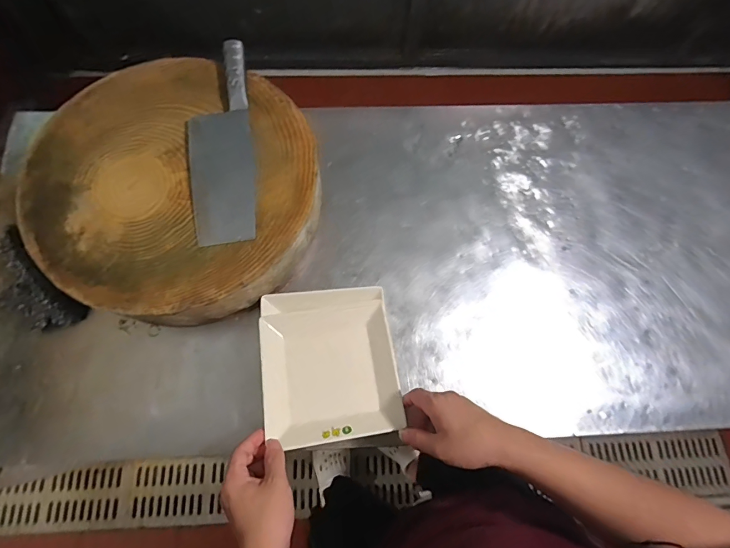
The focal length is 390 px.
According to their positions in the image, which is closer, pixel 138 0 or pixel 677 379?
pixel 677 379

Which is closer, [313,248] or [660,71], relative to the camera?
[313,248]

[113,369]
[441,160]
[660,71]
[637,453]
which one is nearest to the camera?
[113,369]

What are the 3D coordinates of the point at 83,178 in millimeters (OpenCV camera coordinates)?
(-411, -139, 571)

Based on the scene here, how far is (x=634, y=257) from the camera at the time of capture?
68.2cm

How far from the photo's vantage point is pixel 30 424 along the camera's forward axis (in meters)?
0.581

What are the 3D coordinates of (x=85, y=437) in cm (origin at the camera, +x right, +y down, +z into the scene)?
(-41.2, 24.2, 57.6)

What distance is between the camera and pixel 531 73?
1919 millimetres

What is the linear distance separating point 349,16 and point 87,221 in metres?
1.489

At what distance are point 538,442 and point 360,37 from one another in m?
1.767

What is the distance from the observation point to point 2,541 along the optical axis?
128.4 cm

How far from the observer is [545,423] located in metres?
0.605

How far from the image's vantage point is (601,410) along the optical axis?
0.607 meters

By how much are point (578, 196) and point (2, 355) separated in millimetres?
974

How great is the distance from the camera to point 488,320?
2.097ft

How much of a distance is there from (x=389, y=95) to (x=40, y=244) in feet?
5.812

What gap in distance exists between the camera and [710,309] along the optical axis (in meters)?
0.662

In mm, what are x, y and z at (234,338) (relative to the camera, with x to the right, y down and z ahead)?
(-207, 103, 621)

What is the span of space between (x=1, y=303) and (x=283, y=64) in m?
1.626

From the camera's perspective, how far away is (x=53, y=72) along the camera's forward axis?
167.3 cm

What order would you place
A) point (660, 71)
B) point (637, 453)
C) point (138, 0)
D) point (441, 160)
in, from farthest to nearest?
point (660, 71)
point (138, 0)
point (637, 453)
point (441, 160)

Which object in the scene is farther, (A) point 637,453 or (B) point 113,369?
(A) point 637,453
